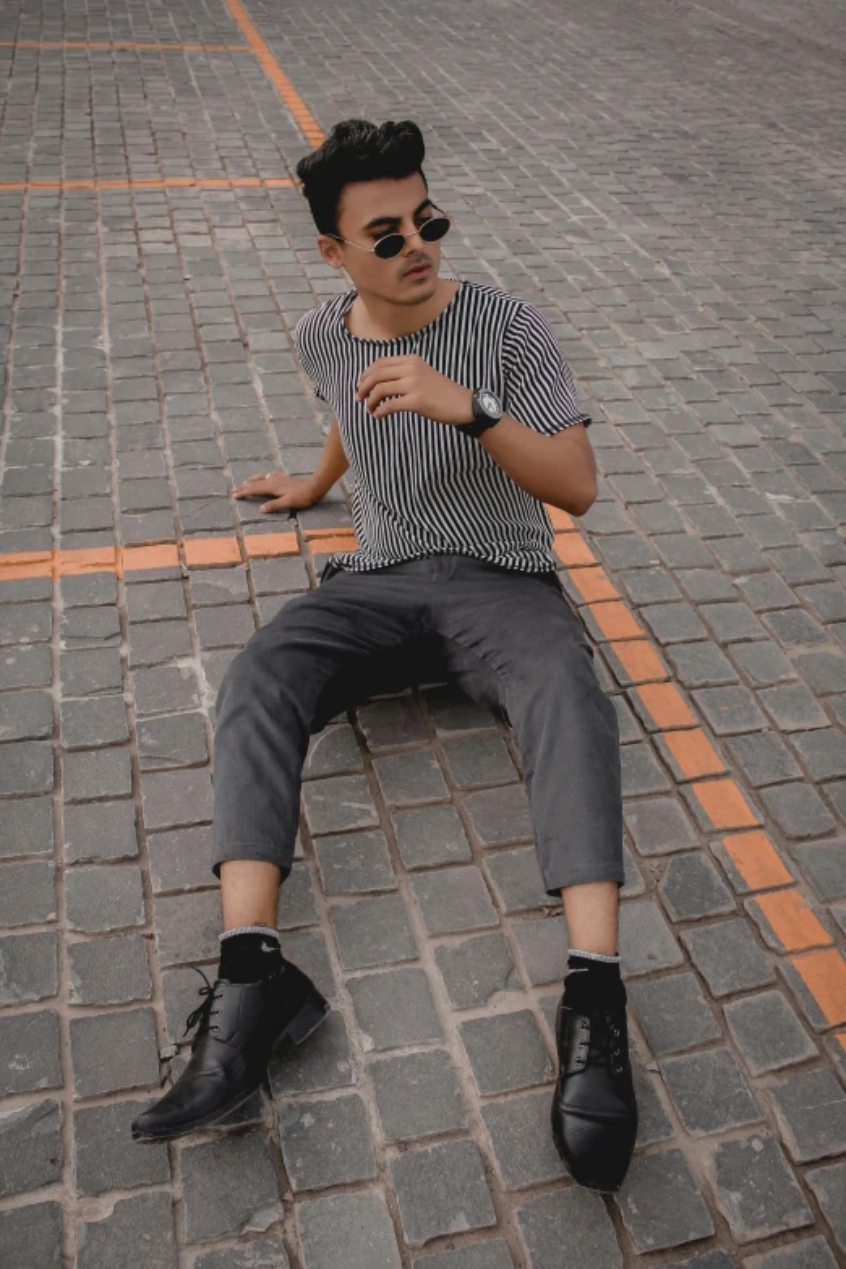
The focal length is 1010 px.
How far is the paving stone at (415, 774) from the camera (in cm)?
321.3
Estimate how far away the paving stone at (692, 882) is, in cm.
293.7
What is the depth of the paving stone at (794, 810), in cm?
318.8
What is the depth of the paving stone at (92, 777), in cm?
318.4
